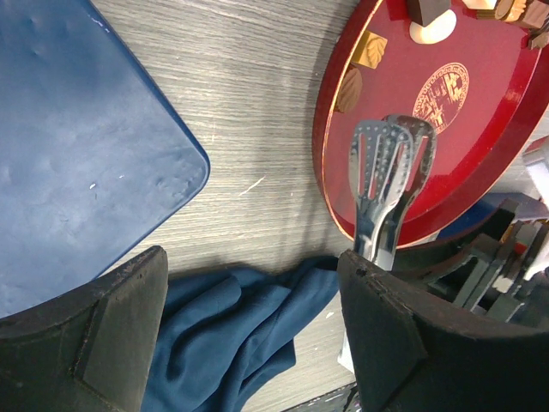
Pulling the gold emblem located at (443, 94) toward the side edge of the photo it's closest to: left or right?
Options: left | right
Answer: right
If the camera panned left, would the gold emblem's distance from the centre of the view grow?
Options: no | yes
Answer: yes
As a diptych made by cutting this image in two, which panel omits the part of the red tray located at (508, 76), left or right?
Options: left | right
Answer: left
